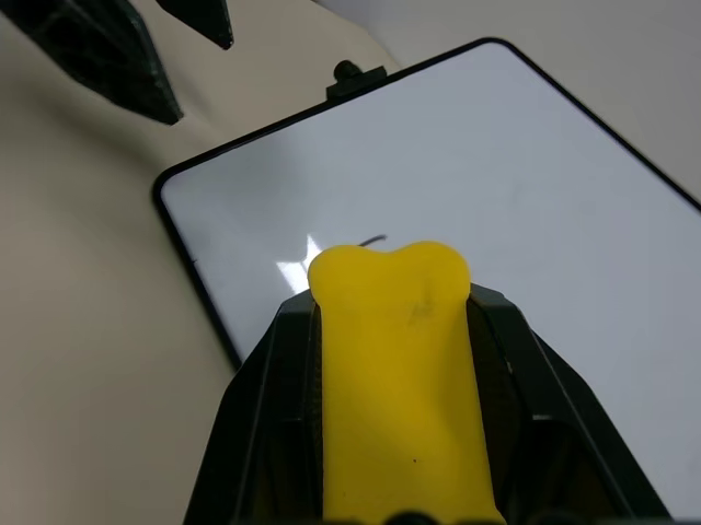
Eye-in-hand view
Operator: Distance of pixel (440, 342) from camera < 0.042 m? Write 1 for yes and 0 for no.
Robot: 0
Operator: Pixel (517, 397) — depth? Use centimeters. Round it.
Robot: 6 cm
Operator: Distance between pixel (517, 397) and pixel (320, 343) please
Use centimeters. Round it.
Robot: 4 cm
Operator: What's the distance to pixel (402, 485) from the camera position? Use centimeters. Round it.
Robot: 7 cm
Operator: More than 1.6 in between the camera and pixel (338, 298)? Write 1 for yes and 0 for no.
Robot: 1
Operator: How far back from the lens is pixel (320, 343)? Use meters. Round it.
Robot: 0.08 m
